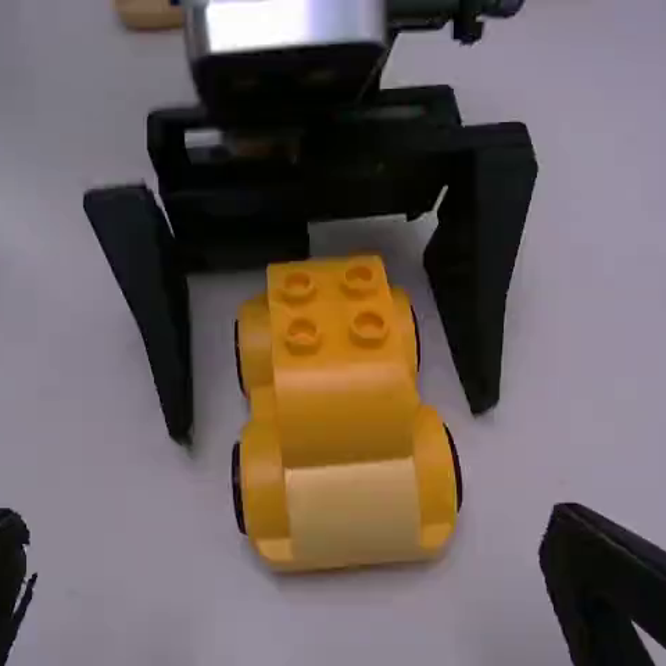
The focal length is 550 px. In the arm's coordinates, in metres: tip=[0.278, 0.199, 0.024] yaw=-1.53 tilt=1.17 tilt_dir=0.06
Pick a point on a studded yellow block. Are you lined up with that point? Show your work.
Studded yellow block: at (347, 475)
Going straight down, the gripper lands at: (300, 627)
Offset right in the picture ~ 0.013 m
Offset up in the picture ~ 0.024 m
Picture right, in the arm's axes = (cos(yaw), sin(yaw)) = (cos(-1.53), sin(-1.53)) = (0.041, -0.999)
Picture up, in the arm's axes = (-sin(yaw), cos(yaw)) = (0.999, 0.041)
Move = offset right * picture right + offset up * picture up = 0.013 * (0.041, -0.999) + 0.024 * (0.999, 0.041) = (0.025, -0.012) m
New position = tip + move = (0.278, 0.199) + (0.025, -0.012) = (0.303, 0.187) m
Distance to move = sqrt(0.025**2 + (-0.012)**2) = 0.028 m
Lined up (within 0.02 m)? 0.028 >= 0.02, so no
